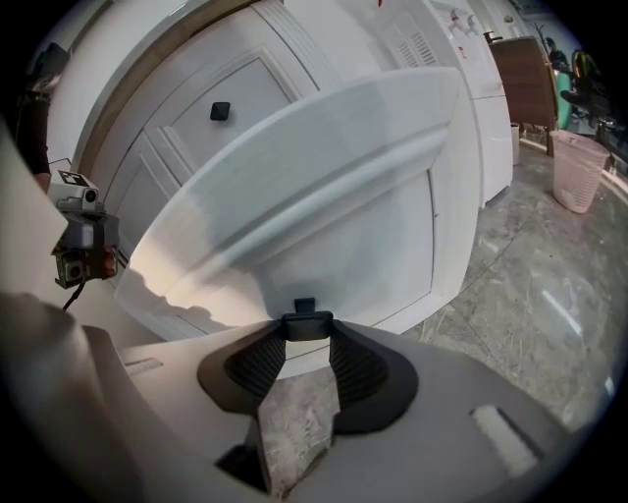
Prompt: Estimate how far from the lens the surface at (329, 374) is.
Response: 33.3 centimetres

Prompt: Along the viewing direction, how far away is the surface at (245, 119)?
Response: 19.1 centimetres

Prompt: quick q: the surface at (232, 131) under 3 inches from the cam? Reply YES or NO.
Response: NO

